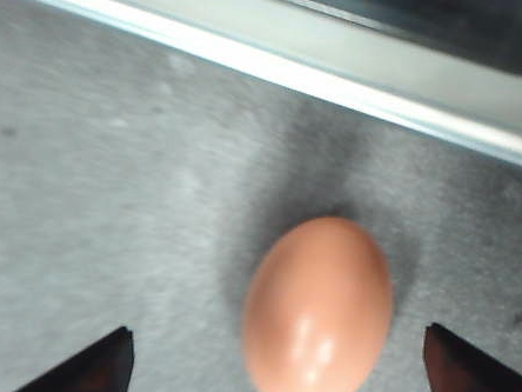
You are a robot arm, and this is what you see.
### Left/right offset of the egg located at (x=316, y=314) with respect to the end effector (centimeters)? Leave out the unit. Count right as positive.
1

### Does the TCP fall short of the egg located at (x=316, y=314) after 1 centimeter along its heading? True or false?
true

